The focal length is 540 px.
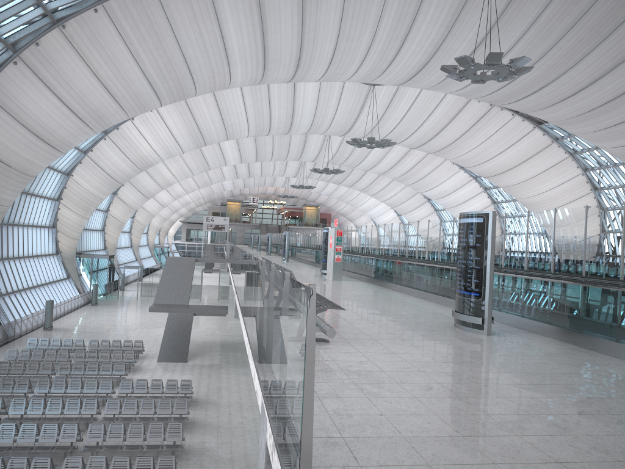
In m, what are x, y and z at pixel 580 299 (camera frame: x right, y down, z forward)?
(3.84, 0.93, 7.77)

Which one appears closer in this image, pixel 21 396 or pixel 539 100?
pixel 21 396

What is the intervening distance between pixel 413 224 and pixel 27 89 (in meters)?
19.1

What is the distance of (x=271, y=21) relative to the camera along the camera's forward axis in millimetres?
26812

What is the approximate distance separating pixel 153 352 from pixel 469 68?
2103 cm

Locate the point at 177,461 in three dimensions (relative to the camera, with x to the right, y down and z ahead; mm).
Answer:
(-3725, 6293, 14982)

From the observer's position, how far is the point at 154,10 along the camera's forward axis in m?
24.6

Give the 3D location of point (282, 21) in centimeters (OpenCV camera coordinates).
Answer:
(-148, -1060, 2698)

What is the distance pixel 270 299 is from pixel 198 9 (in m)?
24.3

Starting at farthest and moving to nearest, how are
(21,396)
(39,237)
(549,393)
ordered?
(39,237) > (21,396) > (549,393)

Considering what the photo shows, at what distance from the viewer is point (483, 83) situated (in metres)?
25.6

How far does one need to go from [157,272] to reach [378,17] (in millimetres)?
33697

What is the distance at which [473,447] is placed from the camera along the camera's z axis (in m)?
3.48

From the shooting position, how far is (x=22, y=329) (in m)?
31.9

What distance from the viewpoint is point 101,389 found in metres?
20.0

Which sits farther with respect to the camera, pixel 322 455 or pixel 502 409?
pixel 502 409

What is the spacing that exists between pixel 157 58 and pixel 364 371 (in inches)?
994

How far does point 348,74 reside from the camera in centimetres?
3362

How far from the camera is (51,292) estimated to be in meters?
40.6

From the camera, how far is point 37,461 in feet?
41.5

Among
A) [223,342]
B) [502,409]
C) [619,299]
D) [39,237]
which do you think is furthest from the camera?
[39,237]

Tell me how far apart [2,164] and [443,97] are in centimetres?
3287

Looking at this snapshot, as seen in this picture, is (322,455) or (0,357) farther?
(0,357)
